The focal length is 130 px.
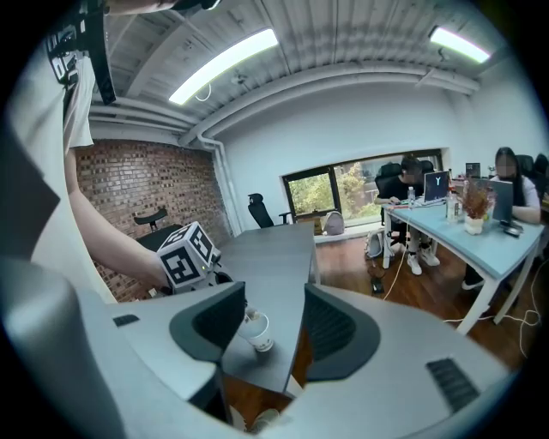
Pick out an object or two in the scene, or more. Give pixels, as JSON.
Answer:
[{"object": "white cup", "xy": [256, 331]}]

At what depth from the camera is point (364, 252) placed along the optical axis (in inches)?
59.09

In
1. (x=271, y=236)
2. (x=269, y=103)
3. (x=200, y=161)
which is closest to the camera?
(x=271, y=236)

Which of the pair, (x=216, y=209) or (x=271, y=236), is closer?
(x=271, y=236)

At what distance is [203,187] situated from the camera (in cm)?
206.7

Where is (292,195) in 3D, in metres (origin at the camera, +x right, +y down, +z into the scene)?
(0.292, -0.440, 2.283)

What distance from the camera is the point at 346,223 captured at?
2.131 m

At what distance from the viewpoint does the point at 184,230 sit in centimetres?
18.8

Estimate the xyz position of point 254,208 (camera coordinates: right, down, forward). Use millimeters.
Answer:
(-278, -152, 1662)

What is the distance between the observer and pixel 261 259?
0.691m

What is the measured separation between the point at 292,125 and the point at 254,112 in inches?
25.50

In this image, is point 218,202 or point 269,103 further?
point 218,202

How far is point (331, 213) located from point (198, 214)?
214.8 cm

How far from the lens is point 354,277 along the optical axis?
46.71 inches

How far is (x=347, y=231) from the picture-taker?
2.014m

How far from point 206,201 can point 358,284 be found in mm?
2471

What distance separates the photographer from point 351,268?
1331 millimetres

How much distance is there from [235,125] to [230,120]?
1.829ft
